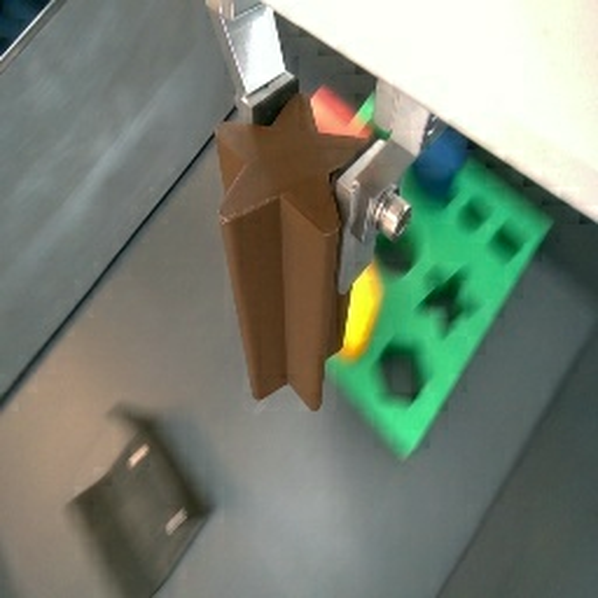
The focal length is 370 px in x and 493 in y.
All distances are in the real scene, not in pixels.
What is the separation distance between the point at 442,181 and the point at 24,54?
50.4cm

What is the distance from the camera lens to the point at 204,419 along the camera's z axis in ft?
1.443

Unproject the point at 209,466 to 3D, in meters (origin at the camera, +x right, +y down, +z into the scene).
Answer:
(-0.097, 0.147, 0.425)

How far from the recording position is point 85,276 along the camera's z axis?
19.63 inches

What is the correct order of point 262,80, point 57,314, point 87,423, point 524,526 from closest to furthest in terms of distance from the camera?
point 262,80 → point 524,526 → point 87,423 → point 57,314

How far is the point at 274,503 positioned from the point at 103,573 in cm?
18.5

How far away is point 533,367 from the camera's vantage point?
0.394 metres

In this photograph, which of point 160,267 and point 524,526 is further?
point 160,267

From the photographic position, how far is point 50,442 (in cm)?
46.4

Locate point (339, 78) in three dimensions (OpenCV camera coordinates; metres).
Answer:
(0.068, -0.236, 0.517)

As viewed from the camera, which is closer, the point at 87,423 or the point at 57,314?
the point at 87,423

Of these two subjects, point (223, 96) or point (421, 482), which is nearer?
point (421, 482)

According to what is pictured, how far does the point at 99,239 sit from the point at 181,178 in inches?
5.10

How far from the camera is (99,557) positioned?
384 millimetres

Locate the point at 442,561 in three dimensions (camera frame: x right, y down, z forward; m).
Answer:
(0.151, 0.199, 0.363)

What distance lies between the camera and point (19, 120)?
44.9 centimetres

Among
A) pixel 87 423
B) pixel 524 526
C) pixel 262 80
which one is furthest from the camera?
pixel 87 423

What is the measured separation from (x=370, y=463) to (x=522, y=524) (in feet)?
0.474

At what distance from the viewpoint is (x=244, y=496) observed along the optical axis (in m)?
0.410

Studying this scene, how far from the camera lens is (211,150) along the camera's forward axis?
1.759ft

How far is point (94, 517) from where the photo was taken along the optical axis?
0.405 metres

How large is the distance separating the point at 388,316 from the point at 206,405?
0.230 m

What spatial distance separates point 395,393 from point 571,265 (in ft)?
0.712
